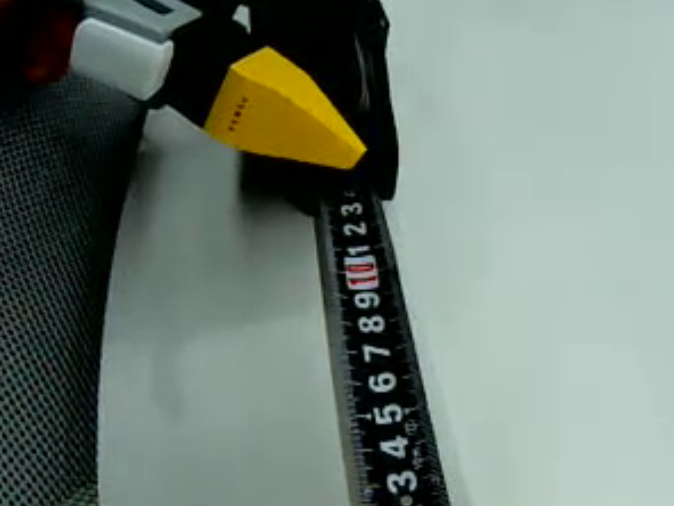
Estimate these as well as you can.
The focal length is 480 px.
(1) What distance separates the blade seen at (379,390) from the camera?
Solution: About 0.125 meters from the camera.
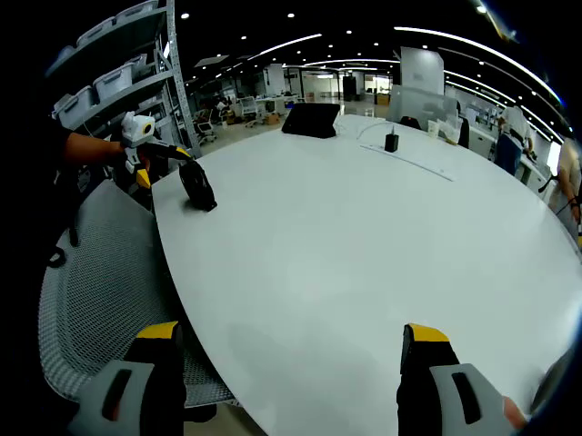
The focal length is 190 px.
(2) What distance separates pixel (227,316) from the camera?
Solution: About 0.184 meters from the camera.
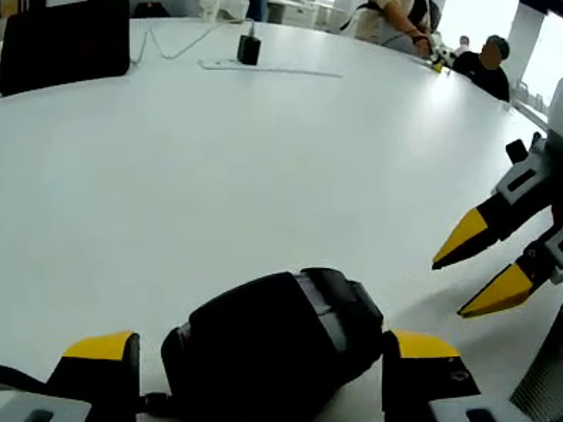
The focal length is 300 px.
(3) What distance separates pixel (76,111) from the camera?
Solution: About 0.301 meters from the camera.
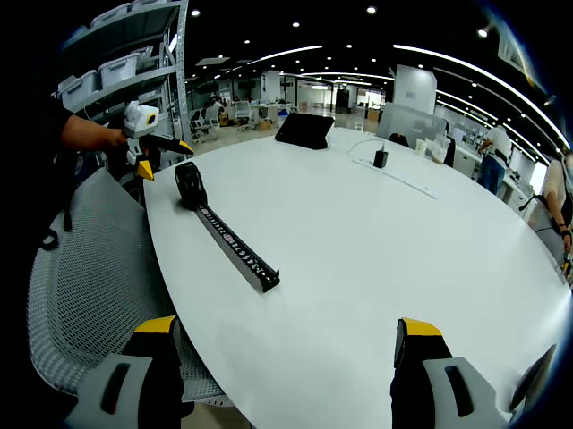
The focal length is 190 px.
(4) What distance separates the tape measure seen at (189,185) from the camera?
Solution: About 0.326 meters from the camera.
